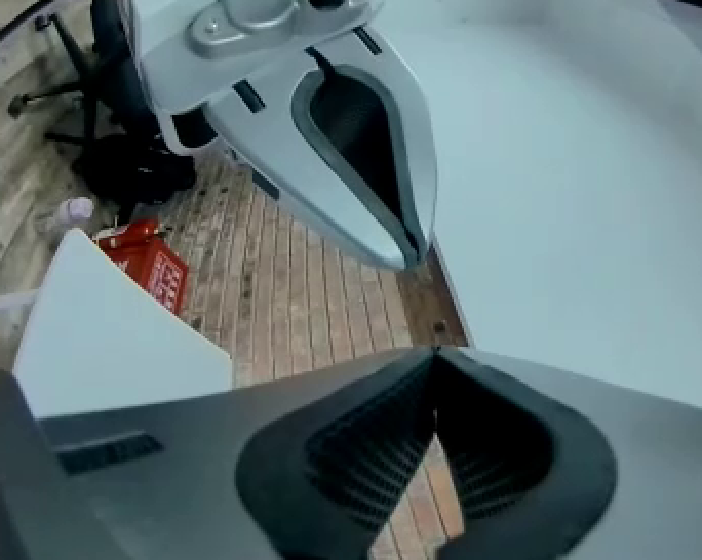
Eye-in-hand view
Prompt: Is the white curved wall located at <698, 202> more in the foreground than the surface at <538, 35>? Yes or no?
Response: Yes

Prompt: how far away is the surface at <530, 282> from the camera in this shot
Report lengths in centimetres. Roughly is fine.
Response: 72 cm

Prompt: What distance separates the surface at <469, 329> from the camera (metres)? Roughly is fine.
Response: 0.71 m

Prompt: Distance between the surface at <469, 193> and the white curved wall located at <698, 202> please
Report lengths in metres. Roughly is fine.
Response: 0.90 m

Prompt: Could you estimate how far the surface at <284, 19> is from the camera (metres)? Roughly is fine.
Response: 0.09 m

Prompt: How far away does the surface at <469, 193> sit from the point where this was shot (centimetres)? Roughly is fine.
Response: 93 cm

